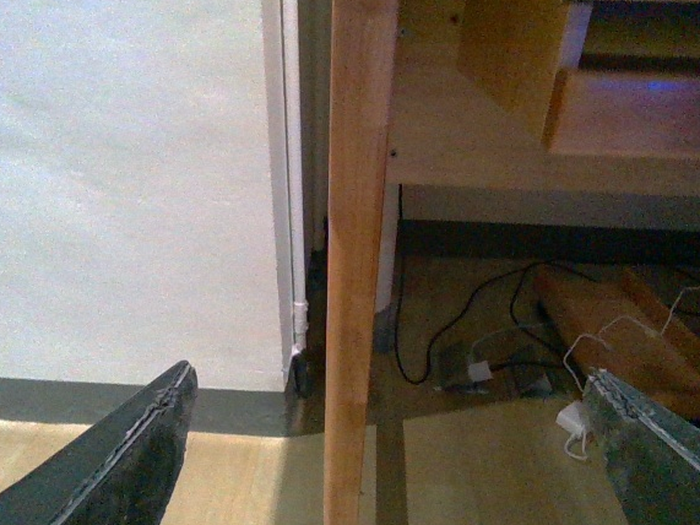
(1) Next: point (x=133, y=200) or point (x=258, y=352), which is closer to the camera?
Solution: point (x=133, y=200)
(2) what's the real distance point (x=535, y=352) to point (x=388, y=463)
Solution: 51.3 centimetres
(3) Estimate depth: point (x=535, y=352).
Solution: 121.7 centimetres
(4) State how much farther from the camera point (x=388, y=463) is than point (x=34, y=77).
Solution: 33.6 centimetres
